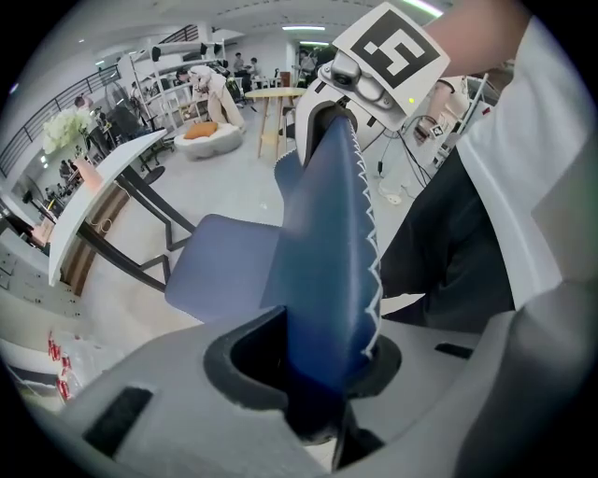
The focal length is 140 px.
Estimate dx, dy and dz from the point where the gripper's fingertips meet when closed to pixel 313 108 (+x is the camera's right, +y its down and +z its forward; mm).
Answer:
(10, -198, 14)

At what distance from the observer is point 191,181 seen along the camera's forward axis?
4.190 ft

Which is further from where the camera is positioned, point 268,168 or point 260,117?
point 260,117

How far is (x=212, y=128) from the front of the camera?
139.5 cm

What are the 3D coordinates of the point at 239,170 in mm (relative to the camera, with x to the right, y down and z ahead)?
(-621, -733, 1374)

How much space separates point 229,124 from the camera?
1.608 m

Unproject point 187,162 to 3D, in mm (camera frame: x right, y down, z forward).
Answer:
(-1476, -1014, 1476)

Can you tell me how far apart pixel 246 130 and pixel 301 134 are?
104.28 inches

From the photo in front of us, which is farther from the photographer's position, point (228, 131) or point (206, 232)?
point (228, 131)

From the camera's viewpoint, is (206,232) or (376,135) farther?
(206,232)

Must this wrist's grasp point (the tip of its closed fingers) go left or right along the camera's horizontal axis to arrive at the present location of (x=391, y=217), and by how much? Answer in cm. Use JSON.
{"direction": "right", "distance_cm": 87.0}

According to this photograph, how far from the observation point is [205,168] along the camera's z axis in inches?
55.06

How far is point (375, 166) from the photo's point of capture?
156.2cm

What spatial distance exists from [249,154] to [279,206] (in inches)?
38.85

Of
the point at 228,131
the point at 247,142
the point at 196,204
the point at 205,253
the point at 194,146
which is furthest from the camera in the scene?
the point at 247,142

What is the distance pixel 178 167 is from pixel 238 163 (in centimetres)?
90.5

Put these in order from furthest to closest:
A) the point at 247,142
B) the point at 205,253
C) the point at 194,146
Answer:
the point at 247,142 → the point at 194,146 → the point at 205,253

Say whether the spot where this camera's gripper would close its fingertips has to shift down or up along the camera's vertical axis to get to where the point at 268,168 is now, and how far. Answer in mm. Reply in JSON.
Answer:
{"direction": "up", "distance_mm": 800}

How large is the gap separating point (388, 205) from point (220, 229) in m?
1.419

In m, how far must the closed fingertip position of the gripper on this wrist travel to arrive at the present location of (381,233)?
1.180

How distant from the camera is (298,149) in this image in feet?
0.562

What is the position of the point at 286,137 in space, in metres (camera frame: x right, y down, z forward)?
(-0.089, -0.825, 1.010)

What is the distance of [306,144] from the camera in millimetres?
159

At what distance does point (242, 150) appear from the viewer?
1.594 m

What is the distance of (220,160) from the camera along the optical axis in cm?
148.2

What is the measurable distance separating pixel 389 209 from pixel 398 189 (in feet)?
1.306

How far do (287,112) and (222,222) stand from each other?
3.021ft
